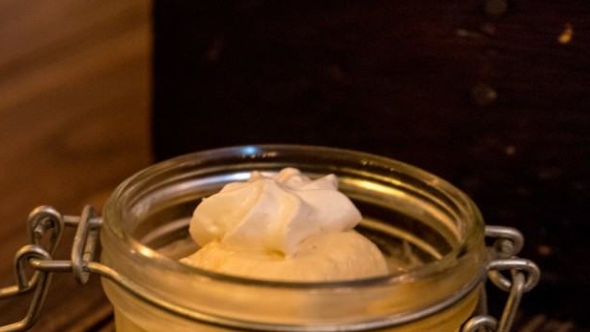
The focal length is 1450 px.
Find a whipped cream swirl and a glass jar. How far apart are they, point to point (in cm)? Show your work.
Whipped cream swirl: at (272, 212), depth ~ 30.5 cm
Glass jar: at (172, 330), depth ~ 29.8 cm
Offset across the image ~ 3.3 cm
Depth offset = 30.5 - 29.8 = 0.7 cm
Distance = sqrt(offset across the image**2 + depth offset**2) = sqrt(3.3**2 + 0.7**2) = 3.4 cm
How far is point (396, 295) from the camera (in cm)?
28.7
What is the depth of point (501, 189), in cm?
37.1
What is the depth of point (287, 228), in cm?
30.3
